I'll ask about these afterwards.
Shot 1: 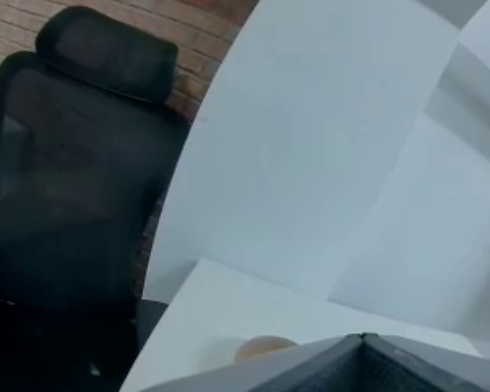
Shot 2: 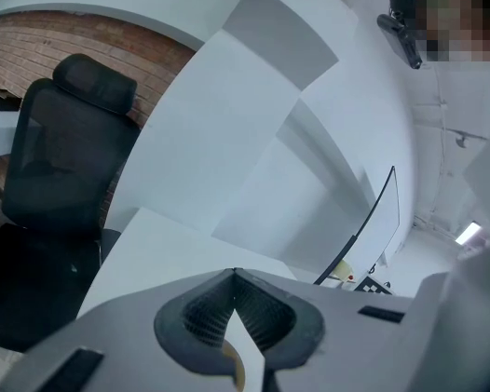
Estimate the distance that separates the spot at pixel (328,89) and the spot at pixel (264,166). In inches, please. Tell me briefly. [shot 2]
They're about 20.8 inches apart.
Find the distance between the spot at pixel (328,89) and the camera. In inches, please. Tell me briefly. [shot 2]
22.4 inches or so.
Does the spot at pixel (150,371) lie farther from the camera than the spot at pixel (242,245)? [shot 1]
no
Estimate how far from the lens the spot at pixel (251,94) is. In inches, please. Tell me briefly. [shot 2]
It's about 17.8 inches away.
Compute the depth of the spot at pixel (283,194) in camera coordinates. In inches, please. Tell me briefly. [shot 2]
I'd say 33.6 inches.
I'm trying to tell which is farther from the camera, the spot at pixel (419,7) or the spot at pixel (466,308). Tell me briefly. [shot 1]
Farther: the spot at pixel (466,308)
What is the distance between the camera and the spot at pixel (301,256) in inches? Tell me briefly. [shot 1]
20.4 inches, roughly.
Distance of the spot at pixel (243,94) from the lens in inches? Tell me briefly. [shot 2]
17.4 inches, roughly.
